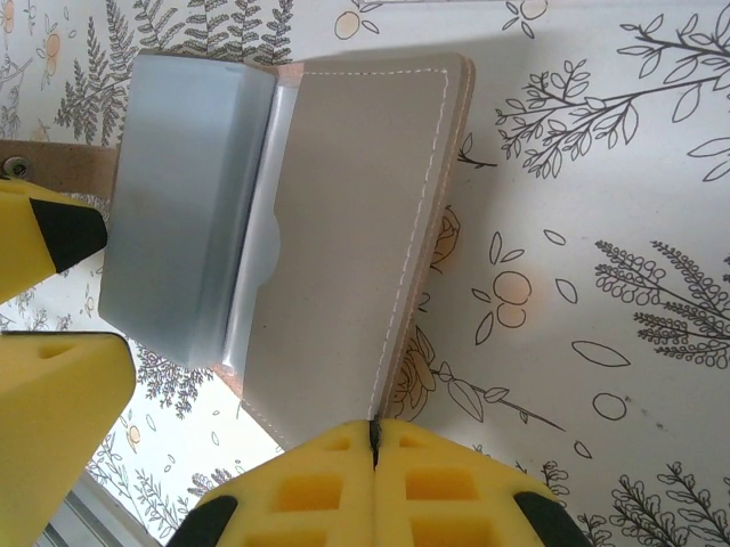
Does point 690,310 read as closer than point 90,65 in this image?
Yes

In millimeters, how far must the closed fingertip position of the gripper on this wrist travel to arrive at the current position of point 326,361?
26

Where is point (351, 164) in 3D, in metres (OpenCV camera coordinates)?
(-0.004, -0.026, 0.106)

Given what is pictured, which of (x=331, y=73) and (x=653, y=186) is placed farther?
(x=331, y=73)

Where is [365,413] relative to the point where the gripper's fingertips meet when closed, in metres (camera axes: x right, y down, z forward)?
(-0.002, -0.003, 0.010)

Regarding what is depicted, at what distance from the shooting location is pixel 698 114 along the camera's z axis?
3.33 inches

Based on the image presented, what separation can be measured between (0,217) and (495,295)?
16.1cm

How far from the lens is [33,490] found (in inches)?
3.04

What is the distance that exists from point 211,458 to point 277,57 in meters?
0.142

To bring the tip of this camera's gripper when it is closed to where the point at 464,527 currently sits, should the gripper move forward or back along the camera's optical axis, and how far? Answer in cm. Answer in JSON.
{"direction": "back", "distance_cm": 3.5}

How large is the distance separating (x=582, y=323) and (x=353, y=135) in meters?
0.067

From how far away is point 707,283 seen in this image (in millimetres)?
84

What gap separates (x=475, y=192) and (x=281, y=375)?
0.072m

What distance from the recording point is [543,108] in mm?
99

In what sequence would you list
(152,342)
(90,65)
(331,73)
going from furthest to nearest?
1. (90,65)
2. (152,342)
3. (331,73)

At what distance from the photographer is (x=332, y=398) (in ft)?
0.362

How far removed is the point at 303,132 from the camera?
119 mm

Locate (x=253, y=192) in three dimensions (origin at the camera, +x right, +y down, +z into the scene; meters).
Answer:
(-0.035, -0.025, 0.137)

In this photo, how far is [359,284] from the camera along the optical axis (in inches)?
4.11

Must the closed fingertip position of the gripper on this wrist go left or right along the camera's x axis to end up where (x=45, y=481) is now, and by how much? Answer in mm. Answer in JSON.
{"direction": "left", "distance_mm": 59}

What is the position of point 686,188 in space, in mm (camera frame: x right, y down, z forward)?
(62, -17, 86)

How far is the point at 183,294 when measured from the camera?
0.469ft

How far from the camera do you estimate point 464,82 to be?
0.085 metres

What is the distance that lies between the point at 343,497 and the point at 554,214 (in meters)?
0.073

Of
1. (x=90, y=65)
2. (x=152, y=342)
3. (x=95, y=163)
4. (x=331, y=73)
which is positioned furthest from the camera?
(x=90, y=65)

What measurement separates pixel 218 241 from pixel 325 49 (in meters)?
0.066
